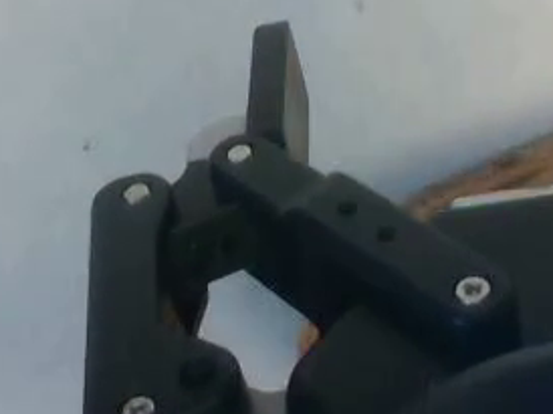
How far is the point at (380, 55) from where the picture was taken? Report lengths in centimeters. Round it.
It's 42cm away.

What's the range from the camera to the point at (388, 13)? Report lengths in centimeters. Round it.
Roughly 41cm from the viewpoint.

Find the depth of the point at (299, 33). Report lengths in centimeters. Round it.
Roughly 41cm.

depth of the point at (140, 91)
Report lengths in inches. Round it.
The point at (140, 91) sits about 17in away.

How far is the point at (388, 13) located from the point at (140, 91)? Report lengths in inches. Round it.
I get 4in.

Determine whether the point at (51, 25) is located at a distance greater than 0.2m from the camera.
Yes

